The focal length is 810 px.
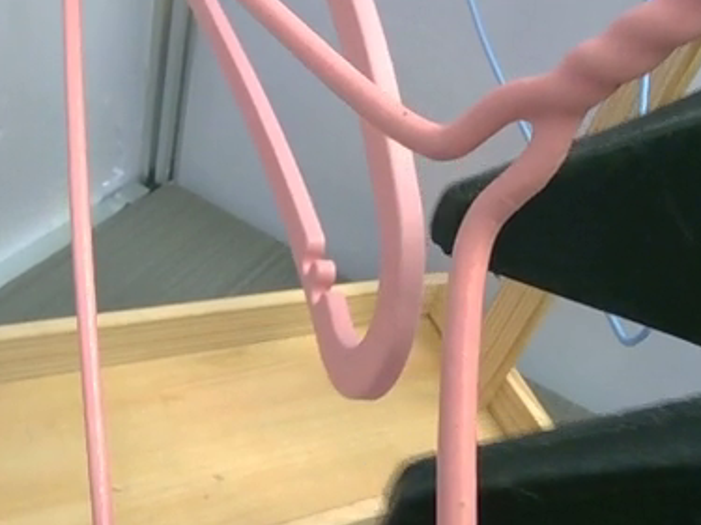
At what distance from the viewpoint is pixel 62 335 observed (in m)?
0.531

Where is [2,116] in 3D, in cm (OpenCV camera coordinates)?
(-24.6, -10.3, 63.2)

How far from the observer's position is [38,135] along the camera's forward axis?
0.632 meters

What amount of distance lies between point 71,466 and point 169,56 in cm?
33.4

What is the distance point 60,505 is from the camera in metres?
0.508

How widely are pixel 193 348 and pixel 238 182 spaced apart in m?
0.160

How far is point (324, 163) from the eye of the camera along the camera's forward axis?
684mm

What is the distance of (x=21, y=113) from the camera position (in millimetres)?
637

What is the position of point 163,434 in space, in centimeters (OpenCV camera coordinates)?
(-11.9, 11.3, 54.2)

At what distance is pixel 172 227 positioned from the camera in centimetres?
66.7

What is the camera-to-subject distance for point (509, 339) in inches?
21.08

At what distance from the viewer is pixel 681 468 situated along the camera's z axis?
8.0 centimetres

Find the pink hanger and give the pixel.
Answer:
[651, 27]

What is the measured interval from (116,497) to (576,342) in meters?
0.358

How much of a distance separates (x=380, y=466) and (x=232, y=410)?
108 mm
